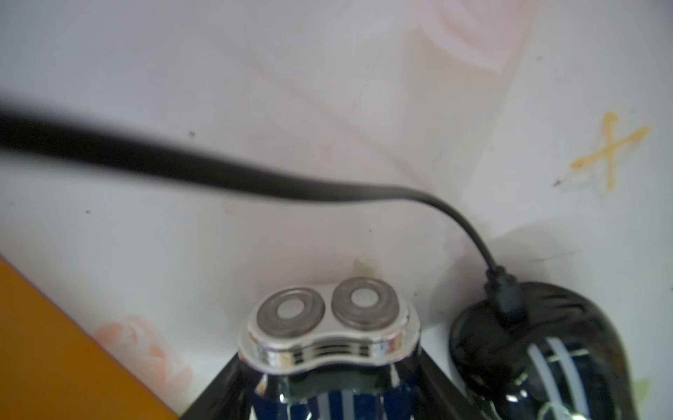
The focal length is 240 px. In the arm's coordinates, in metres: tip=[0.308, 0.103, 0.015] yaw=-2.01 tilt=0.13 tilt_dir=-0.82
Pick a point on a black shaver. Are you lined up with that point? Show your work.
Black shaver: pixel (546, 345)
Where the gripper would land: (330, 335)
Gap right in the picture ≈ 0.066 m
Gap up in the picture ≈ 0.021 m (measured parallel to the ground, though from here the point appears below the landing spot)
Picture right, in the arm's axes = (cos(yaw), sin(yaw)) = (cos(-2.01), sin(-2.01)) = (-0.425, -0.905)
Picture up, in the arm's axes = (-sin(yaw), cos(yaw)) = (0.905, -0.425)
Move = gap right · picture right + gap up · picture up = 0.066 · (-0.425, -0.905) + 0.021 · (0.905, -0.425) = (-0.009, -0.069) m
Goal = tip + move = (0.308, 0.103) + (-0.009, -0.069) = (0.299, 0.034) m
Distance to move = √((-0.009)² + (-0.069)²) = 0.070 m
Lined up (within 0.02 m)? 0.070 ≥ 0.02, so no
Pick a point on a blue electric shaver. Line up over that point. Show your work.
Blue electric shaver: pixel (329, 338)
Where the gripper would land: (330, 335)
Gap right in the picture ≈ -0.002 m
Gap up in the picture ≈ 0.029 m
Picture right, in the arm's axes = (cos(yaw), sin(yaw)) = (cos(-2.01), sin(-2.01)) = (-0.425, -0.905)
Picture up, in the arm's axes = (-sin(yaw), cos(yaw)) = (0.905, -0.425)
Move = gap right · picture right + gap up · picture up = -0.002 · (-0.425, -0.905) + 0.029 · (0.905, -0.425) = (0.027, -0.011) m
Goal = tip + move = (0.308, 0.103) + (0.027, -0.011) = (0.335, 0.092) m
Distance to move = √(0.027² + (-0.011)²) = 0.029 m
Lined up before moving (within 0.02 m)? 0.029 ≥ 0.02, so no
